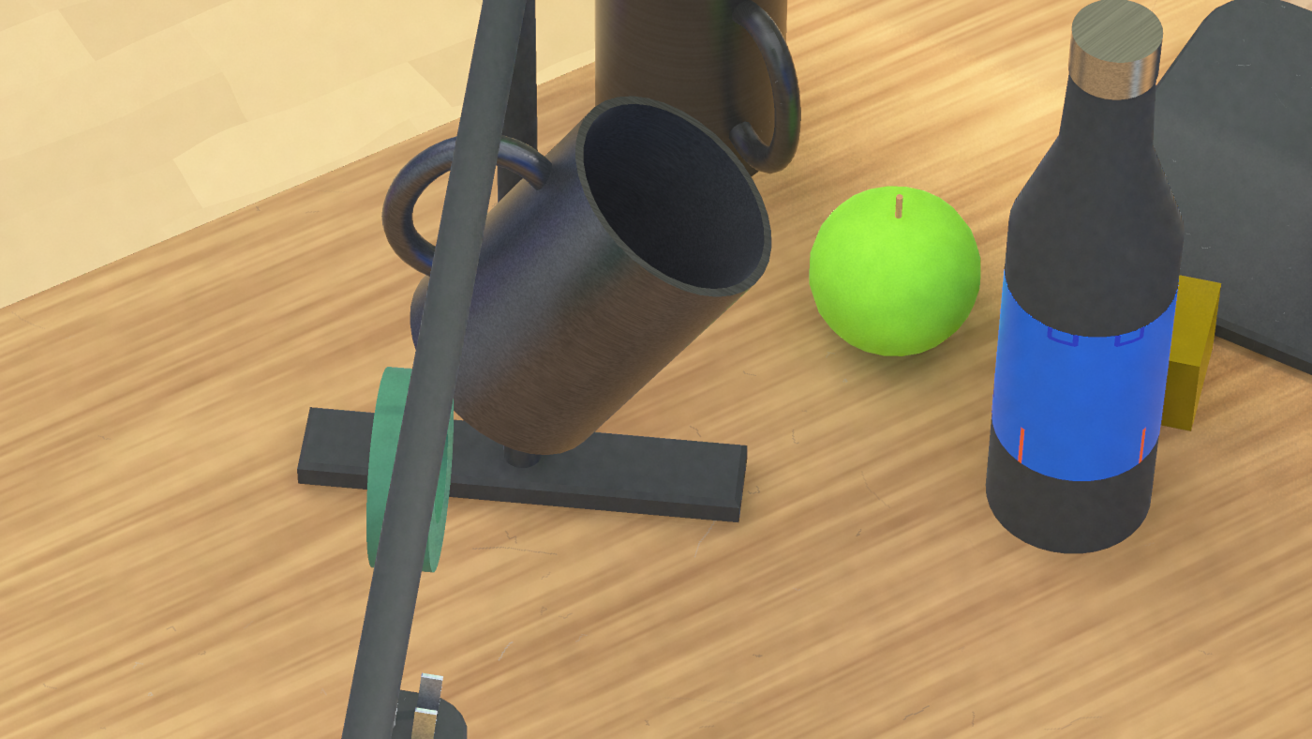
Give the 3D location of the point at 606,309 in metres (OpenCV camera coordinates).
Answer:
(-0.016, -0.019, 1.574)

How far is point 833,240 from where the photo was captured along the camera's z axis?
1812mm

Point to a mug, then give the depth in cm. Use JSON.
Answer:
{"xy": [707, 68], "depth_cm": 184.8}

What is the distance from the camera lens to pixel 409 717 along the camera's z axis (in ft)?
4.738

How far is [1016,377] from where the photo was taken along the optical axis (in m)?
1.726

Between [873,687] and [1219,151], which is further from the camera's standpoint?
[1219,151]

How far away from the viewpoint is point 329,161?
3.018 m

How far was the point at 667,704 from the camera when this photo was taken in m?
1.731

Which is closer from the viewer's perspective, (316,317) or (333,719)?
(333,719)

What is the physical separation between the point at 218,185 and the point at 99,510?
122.8 cm

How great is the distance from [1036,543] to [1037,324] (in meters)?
0.111

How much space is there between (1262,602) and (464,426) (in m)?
0.294

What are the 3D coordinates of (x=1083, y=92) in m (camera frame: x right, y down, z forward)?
(0.141, -0.091, 1.633)

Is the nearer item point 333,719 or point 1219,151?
point 333,719

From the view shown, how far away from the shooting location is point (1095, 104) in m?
1.633

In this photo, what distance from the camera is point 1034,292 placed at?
1.689 meters

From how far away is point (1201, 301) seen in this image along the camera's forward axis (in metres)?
1.812

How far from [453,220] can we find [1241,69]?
50.5cm
